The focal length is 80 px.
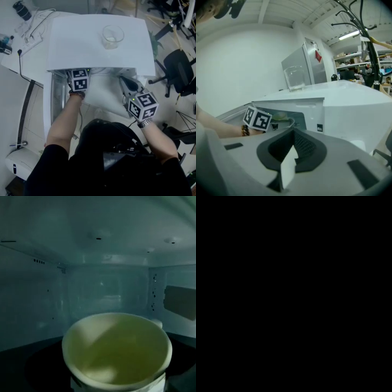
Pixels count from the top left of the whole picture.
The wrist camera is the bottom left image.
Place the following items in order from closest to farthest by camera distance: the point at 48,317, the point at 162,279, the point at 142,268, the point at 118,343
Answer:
the point at 118,343, the point at 48,317, the point at 162,279, the point at 142,268

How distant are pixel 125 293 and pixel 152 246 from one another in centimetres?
16.6

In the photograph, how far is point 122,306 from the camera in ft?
0.871

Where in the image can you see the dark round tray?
(43, 373)

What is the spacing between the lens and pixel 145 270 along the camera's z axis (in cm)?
24.9

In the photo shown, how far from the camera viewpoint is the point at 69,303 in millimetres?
250

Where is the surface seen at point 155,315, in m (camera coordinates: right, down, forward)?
(0.191, 0.075, 0.226)

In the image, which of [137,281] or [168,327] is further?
[137,281]

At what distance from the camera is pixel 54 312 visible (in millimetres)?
184

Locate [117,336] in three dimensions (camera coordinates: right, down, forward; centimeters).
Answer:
(2.1, 5.0, 8.7)

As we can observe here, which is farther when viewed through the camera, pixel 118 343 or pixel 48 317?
pixel 48 317

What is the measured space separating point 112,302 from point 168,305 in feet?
0.566

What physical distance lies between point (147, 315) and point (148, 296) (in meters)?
0.073

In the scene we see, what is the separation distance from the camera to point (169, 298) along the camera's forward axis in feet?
0.559

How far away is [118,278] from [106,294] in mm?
65

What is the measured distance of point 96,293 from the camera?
0.255 m

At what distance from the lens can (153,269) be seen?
0.229 metres

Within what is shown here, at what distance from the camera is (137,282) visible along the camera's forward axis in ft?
0.838

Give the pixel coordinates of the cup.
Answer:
[117, 352]
